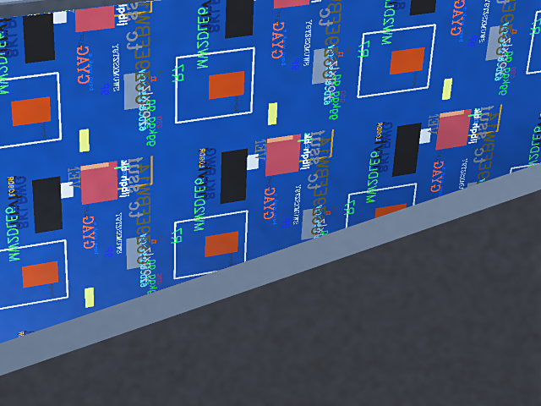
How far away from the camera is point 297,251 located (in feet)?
2.37

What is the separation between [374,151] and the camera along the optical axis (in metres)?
0.96

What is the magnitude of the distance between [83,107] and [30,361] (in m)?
0.25

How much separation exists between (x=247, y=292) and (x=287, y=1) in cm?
24.0

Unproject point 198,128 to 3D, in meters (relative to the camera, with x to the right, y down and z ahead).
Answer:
(-0.044, -0.046, 0.902)

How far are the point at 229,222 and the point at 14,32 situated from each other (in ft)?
0.67

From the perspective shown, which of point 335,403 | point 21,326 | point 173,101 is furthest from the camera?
point 21,326

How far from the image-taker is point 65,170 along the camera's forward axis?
34.91 inches

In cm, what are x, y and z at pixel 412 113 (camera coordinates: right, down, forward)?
(9.2, -5.8, 95.1)

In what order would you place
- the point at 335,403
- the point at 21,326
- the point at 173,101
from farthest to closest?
1. the point at 21,326
2. the point at 173,101
3. the point at 335,403

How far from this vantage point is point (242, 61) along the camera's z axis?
885mm

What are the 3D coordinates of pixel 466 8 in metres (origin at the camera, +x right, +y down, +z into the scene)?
(0.122, -0.121, 0.919)

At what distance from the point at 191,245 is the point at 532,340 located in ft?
0.76

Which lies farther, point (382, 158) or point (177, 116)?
point (382, 158)

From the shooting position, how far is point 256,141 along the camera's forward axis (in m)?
0.92

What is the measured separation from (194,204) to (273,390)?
0.22m

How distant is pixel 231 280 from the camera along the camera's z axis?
2.303ft

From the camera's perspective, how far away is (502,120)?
97.9 centimetres

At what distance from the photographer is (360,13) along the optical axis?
89.4 cm

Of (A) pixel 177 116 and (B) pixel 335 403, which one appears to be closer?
(B) pixel 335 403

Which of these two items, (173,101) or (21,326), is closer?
(173,101)

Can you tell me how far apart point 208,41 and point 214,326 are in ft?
0.76

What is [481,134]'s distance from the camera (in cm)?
98.0
